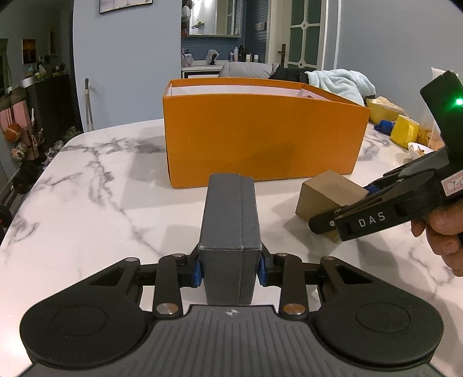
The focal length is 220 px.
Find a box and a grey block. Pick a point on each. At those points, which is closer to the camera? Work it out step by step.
Box: at (262, 130), depth ≈ 24.8 cm
Grey block: at (230, 242), depth ≈ 10.6 cm
Depths: 10.6 < 24.8
Answer: grey block
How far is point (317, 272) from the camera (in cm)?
9.0
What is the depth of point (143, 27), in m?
1.214
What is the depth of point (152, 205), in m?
0.245
